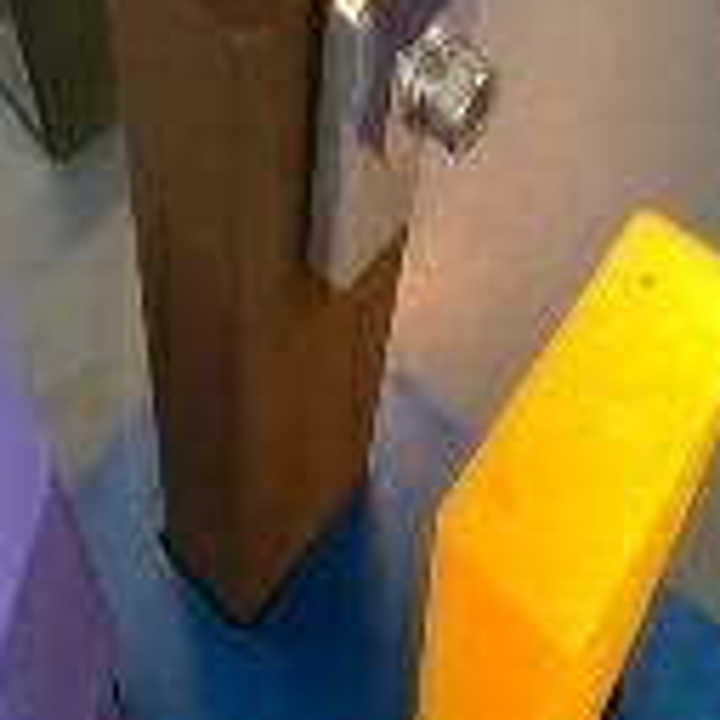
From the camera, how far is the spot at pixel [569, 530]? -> 11.3 centimeters.
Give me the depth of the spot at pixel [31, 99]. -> 37.2 centimeters.
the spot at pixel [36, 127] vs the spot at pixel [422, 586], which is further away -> The spot at pixel [36, 127].
